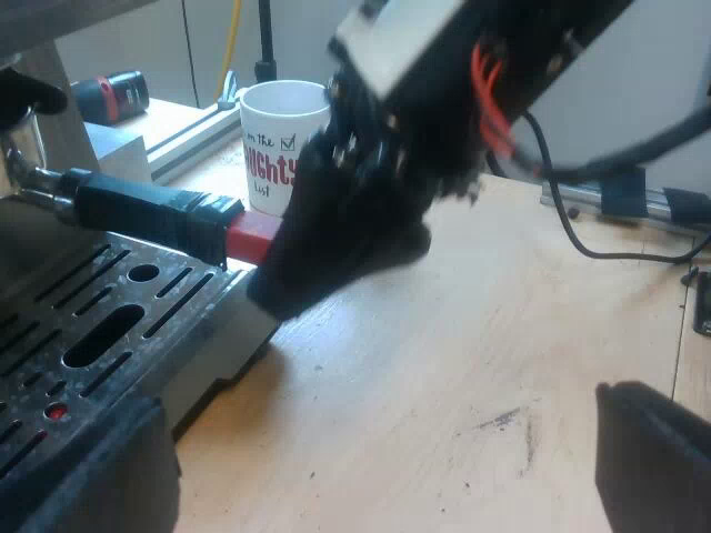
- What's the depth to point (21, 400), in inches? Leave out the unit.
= 13.3
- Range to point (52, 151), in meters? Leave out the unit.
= 0.415
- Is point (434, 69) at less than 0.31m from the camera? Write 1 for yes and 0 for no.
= 1
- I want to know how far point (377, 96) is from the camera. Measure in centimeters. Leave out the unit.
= 23.5
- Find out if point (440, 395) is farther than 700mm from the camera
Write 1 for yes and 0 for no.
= 0
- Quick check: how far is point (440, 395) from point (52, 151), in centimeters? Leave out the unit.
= 28.3
